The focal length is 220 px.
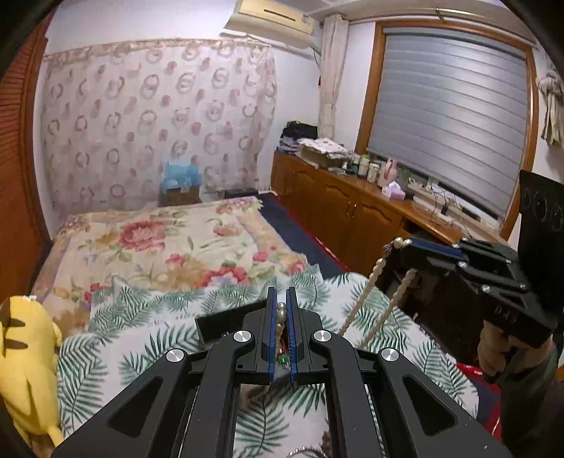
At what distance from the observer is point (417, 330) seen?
0.373 meters

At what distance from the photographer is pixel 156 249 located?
890mm

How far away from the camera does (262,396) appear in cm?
24.5

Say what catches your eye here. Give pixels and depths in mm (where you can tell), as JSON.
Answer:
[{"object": "bed", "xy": [169, 242], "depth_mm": 953}, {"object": "yellow plush", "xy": [25, 366]}, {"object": "leaf-print blanket", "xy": [148, 338], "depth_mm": 276}]

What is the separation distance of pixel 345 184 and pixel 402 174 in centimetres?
46.8

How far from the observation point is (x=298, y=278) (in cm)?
84.8

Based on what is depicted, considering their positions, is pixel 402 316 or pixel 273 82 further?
pixel 273 82

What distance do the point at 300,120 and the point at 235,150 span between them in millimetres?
787

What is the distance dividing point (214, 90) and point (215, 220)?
50.68 inches

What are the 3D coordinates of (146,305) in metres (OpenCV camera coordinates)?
(-0.417, 0.204, 0.555)

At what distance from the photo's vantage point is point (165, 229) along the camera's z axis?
1035 millimetres

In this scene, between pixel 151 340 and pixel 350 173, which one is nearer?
pixel 151 340

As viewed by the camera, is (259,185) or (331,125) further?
(259,185)

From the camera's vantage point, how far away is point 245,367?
0.069 metres

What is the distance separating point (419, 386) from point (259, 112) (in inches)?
87.21

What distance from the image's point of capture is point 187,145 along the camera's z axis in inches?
67.43

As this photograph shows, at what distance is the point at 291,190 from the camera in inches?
81.88

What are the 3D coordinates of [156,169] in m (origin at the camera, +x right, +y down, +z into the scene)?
(-1.130, -0.637, 1.651)
